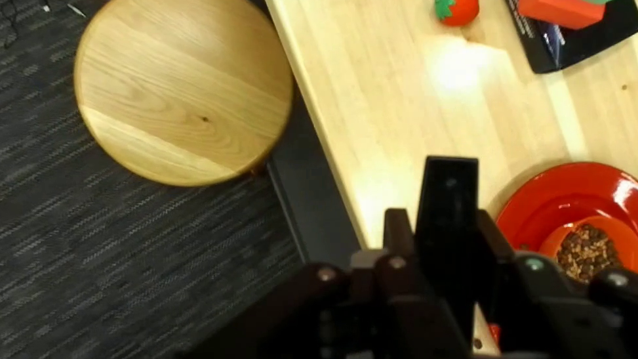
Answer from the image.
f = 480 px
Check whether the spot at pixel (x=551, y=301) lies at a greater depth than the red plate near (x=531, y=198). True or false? false
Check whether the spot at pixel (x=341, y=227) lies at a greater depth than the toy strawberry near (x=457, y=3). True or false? true
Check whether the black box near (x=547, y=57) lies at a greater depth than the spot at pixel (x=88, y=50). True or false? false
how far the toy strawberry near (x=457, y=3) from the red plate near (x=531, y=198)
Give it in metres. roughly 0.223m
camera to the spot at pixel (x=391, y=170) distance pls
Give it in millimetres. roughly 506mm
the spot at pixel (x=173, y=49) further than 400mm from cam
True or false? true
